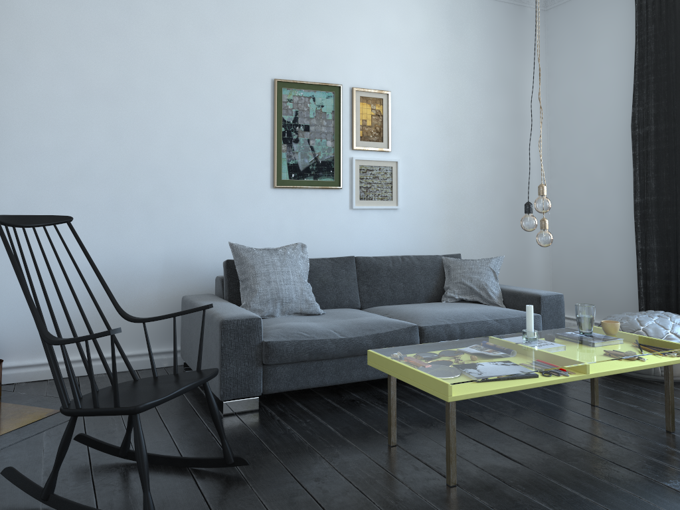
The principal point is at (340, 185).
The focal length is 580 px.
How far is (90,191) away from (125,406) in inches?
86.8

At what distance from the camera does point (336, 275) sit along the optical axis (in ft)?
13.3

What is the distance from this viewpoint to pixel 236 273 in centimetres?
377

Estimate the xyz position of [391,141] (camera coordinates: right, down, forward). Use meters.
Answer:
(0.42, -0.36, 4.78)

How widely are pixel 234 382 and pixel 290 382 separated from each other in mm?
304

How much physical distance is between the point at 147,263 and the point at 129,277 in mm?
142

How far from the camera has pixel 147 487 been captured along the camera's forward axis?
184cm

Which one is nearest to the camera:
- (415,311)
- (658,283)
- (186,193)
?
(415,311)

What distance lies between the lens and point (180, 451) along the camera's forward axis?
2488mm

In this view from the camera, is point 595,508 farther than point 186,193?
No

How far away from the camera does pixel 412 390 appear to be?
3.38m

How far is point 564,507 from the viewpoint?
2.01 metres

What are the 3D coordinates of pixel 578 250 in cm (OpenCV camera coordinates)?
(212, 58, 520)

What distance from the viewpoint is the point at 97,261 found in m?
3.77

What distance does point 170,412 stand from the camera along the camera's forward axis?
9.79 ft

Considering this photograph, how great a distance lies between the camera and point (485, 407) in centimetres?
306

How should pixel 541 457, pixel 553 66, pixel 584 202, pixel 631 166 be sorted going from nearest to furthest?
pixel 541 457, pixel 631 166, pixel 584 202, pixel 553 66

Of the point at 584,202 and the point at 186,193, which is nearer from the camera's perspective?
the point at 186,193

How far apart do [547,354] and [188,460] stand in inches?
314

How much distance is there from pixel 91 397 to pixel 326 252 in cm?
249

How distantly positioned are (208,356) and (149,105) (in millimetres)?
1778

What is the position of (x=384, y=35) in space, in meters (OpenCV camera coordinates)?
(0.36, -1.23, 4.80)
